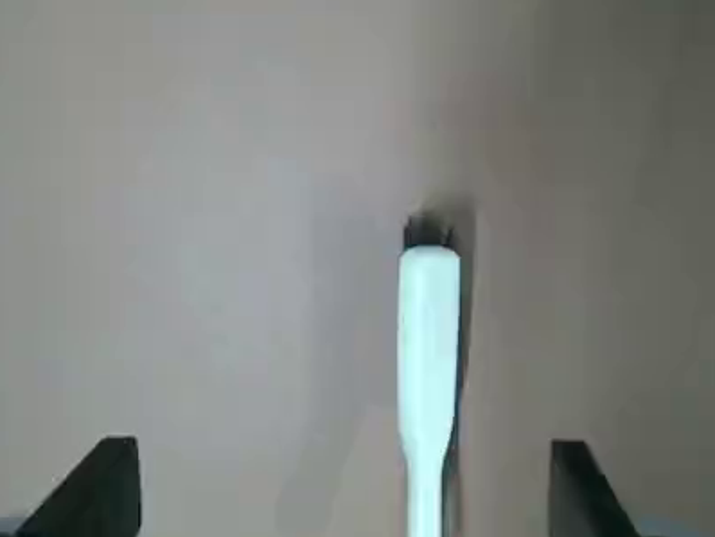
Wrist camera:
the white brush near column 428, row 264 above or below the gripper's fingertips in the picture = above
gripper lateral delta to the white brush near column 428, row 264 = right 3.0 cm
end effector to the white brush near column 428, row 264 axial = 28.1 cm
